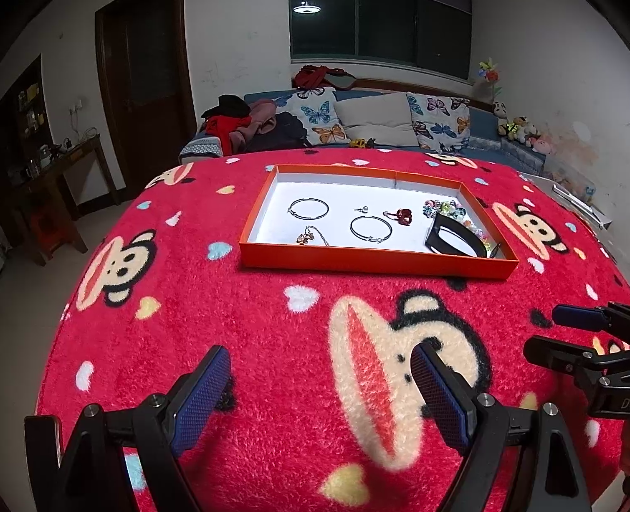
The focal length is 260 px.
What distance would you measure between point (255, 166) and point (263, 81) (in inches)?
65.49

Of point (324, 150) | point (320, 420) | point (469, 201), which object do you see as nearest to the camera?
point (320, 420)

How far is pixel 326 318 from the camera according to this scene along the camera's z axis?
0.206 m

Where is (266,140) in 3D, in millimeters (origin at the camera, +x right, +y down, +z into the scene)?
(-282, -679, 1374)

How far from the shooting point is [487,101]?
1.922 metres

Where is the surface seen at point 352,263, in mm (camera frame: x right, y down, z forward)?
(35, 7, 238)

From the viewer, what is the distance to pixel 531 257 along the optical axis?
0.267 meters

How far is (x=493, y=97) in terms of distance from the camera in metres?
1.773

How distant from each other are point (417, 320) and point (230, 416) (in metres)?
0.167

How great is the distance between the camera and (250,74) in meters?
1.551

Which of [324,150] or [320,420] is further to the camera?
[324,150]

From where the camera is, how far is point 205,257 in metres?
0.269

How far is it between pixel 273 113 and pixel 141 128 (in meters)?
1.314

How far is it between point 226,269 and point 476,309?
0.830 feet

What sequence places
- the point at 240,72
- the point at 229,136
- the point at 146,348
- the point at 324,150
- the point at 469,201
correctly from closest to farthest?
the point at 146,348, the point at 469,201, the point at 324,150, the point at 229,136, the point at 240,72

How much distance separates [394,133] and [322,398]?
6.068 feet

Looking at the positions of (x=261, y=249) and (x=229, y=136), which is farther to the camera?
(x=229, y=136)

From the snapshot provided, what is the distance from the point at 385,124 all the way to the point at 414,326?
71.53 inches

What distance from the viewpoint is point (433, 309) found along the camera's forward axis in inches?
8.26

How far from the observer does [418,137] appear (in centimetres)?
165.6

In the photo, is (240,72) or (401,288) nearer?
(401,288)

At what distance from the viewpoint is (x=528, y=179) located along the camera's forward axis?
1.647 ft

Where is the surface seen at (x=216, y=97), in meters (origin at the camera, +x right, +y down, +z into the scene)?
(-0.770, -1.250, 1.624)
